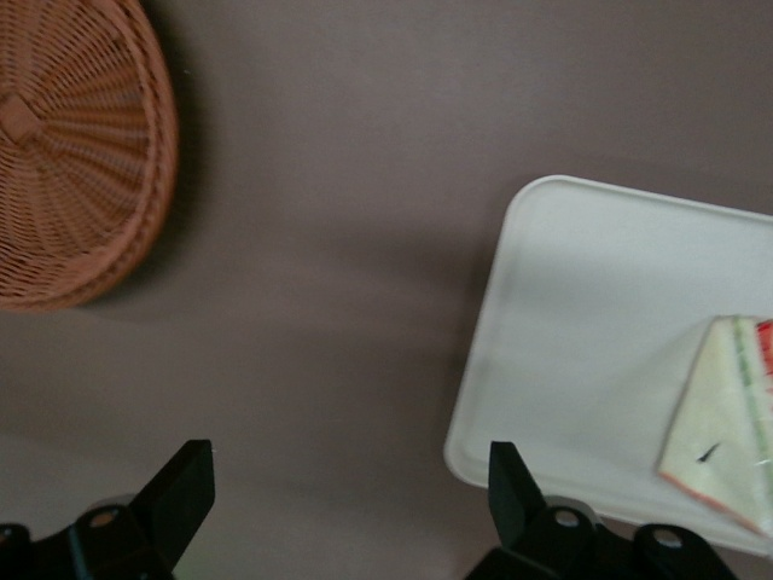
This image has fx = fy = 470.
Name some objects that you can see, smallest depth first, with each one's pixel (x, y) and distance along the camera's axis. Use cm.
- white plastic tray: [599, 302]; 35.5 cm
- brown wicker basket: [88, 123]; 35.6 cm

